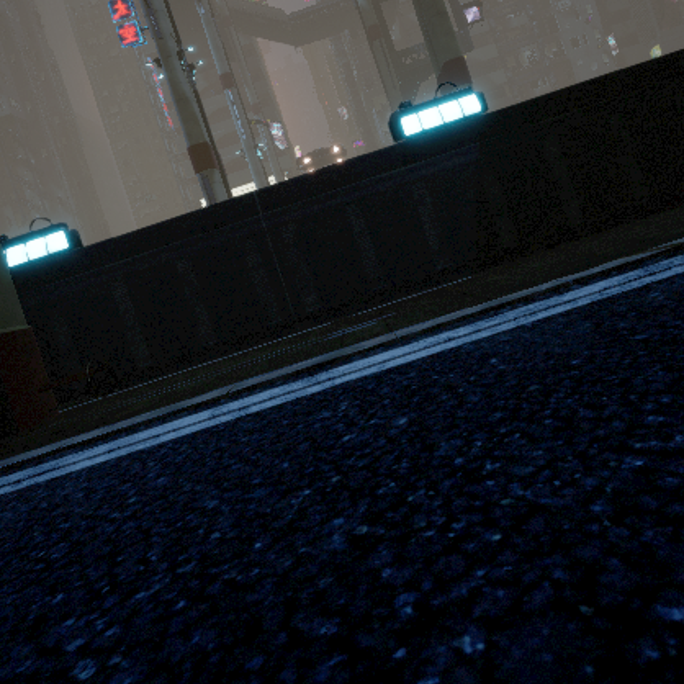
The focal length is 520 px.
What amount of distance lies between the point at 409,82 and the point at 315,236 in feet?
107

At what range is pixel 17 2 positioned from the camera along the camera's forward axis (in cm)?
6413

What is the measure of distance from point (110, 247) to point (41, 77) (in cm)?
7674

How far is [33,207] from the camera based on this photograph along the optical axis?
59.7 meters

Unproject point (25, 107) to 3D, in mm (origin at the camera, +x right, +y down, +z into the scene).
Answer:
(-38152, -28452, 60334)

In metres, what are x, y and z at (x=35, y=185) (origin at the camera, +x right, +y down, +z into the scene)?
(-35.53, -18.34, 59.25)

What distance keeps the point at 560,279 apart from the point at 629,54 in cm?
7123

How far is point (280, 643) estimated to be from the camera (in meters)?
0.96

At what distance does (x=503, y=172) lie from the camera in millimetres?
6617

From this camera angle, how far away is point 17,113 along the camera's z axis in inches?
2318

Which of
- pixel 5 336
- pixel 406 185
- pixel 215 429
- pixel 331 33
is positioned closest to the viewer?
pixel 215 429

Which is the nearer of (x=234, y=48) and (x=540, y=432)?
(x=540, y=432)

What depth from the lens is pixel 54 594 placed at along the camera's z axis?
1470 millimetres

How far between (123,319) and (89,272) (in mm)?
778

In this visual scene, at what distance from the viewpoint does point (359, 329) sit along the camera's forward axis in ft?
16.6

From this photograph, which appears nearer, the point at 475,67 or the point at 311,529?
the point at 311,529

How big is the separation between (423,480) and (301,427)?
3.13ft

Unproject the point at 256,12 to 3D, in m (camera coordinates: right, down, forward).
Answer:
(-8.79, -33.70, 49.43)

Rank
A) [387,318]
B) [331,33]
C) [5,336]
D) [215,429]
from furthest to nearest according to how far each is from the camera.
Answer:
[331,33] > [5,336] > [387,318] > [215,429]

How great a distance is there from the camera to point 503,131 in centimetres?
668

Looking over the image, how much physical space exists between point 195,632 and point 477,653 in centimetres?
56

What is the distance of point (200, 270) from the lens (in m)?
6.90

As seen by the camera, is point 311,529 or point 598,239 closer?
point 311,529
